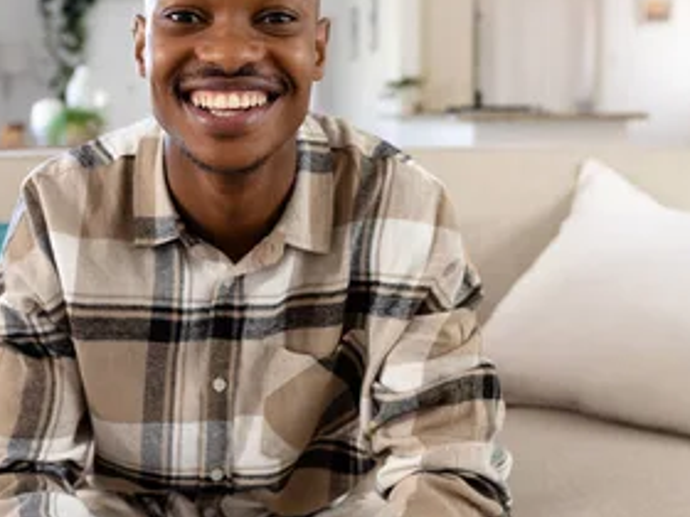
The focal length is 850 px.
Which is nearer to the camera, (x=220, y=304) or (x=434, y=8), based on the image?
(x=220, y=304)

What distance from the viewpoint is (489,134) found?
4.45 m

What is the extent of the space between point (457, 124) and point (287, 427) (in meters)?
4.11

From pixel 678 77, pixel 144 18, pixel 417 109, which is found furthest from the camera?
pixel 678 77

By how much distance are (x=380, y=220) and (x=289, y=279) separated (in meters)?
0.10

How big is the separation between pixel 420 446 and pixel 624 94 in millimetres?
8245

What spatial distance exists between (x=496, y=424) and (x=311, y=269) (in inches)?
8.3

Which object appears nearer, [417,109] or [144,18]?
[144,18]

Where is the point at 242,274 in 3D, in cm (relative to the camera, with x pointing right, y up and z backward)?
(-9, -1, -77)

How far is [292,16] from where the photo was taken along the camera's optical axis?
688 millimetres

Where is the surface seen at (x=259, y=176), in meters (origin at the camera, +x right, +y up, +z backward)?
(-0.08, 0.07, -0.74)

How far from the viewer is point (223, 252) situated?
78 centimetres

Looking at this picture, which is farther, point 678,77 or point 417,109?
point 678,77

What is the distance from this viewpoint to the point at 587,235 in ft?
4.58

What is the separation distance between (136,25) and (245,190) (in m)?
0.18

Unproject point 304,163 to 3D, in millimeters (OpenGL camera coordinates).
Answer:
(-39, 90, -794)

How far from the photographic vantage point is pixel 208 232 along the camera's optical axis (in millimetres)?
776

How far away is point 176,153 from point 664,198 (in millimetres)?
1094

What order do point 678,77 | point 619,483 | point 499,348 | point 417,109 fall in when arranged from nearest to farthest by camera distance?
point 619,483
point 499,348
point 417,109
point 678,77

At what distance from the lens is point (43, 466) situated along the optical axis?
73cm

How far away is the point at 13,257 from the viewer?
0.74 m

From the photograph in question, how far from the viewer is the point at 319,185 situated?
79 cm

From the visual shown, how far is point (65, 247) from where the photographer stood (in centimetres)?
74
